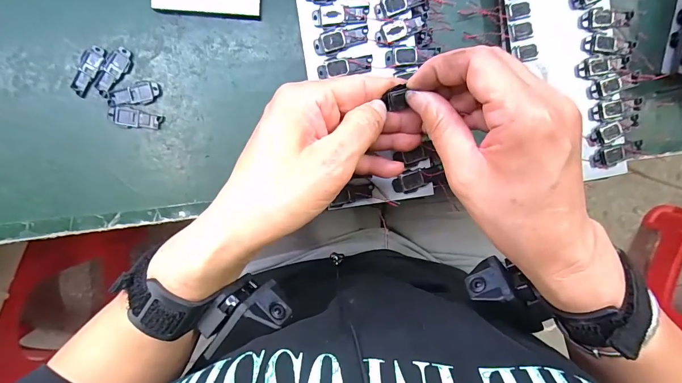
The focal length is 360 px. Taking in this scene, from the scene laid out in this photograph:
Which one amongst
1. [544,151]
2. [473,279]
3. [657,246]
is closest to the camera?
[544,151]

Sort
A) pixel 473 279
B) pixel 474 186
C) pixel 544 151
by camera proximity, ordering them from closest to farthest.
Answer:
pixel 544 151
pixel 474 186
pixel 473 279

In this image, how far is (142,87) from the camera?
278 mm

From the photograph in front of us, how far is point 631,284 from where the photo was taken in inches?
7.94

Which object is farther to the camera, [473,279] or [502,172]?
[473,279]

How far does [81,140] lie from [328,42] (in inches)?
8.16

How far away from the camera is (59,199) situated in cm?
28.3

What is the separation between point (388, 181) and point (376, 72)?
0.080 metres

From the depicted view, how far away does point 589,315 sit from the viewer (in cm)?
20.2

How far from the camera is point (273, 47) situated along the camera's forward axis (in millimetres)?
281

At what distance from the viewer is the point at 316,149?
18.6 cm

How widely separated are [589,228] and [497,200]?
0.057m

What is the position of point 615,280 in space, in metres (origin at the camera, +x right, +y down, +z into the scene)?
(0.154, 0.050, 0.200)

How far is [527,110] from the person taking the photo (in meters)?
0.165

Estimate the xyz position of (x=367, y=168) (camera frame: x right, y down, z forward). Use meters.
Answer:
(0.018, -0.015, 0.235)

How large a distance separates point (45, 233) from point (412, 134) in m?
0.297

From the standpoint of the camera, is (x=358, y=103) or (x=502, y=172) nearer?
(x=502, y=172)

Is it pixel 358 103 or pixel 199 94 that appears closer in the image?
pixel 358 103

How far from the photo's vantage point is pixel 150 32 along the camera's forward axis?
10.86 inches

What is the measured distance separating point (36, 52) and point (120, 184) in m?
0.116

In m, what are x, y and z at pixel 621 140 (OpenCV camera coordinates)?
(0.220, -0.040, 0.280)

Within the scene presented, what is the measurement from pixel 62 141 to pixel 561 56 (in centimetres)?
39.5

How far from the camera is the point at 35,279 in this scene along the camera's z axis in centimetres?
61.5
